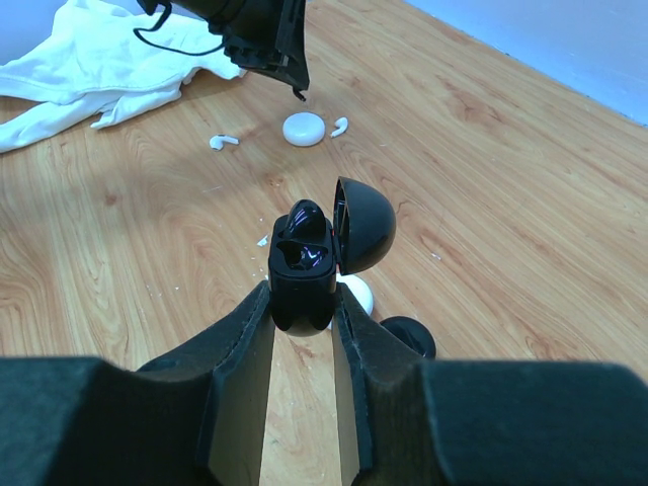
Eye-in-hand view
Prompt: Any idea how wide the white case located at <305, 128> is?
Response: 5.0 cm wide.

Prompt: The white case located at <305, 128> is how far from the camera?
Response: Close to 45.1 cm.

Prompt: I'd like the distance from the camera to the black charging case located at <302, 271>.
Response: Estimated at 11.6 cm.

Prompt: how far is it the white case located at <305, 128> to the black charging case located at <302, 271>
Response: It's about 36.3 cm.

